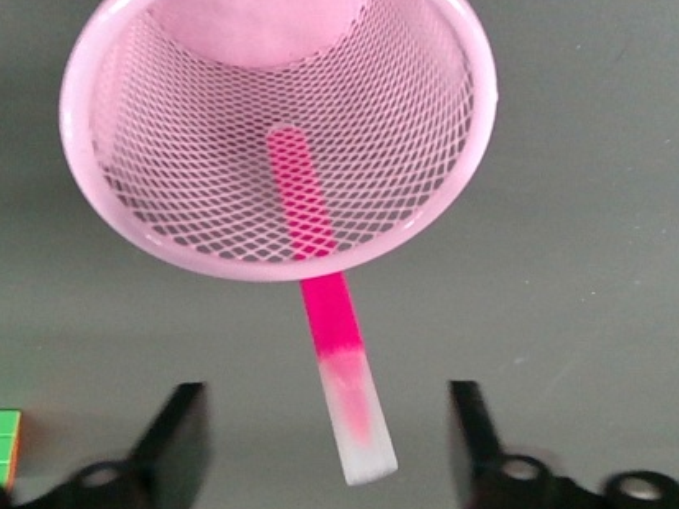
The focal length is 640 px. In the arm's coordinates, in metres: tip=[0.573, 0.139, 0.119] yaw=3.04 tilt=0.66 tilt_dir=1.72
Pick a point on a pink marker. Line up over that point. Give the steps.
Pink marker: at (359, 429)
Spot straight below the gripper: (329, 439)
Gap right in the image ~ 0.008 m
Gap up in the image ~ 0.002 m
Image right, in the arm's axes = (cos(yaw), sin(yaw)) = (cos(3.04), sin(3.04)) = (-0.995, 0.101)
Image up, in the arm's axes = (-sin(yaw), cos(yaw)) = (-0.101, -0.995)
Move = gap right * image right + gap up * image up = 0.008 * (-0.995, 0.101) + 0.002 * (-0.101, -0.995) = (-0.008, -0.001) m
Target = tip + move = (0.573, 0.139) + (-0.008, -0.001) = (0.565, 0.138) m
Distance to move = sqrt((-0.008)**2 + (-0.001)**2) = 0.008 m
Already lined up (within 0.02 m)? 0.008 < 0.02, so yes
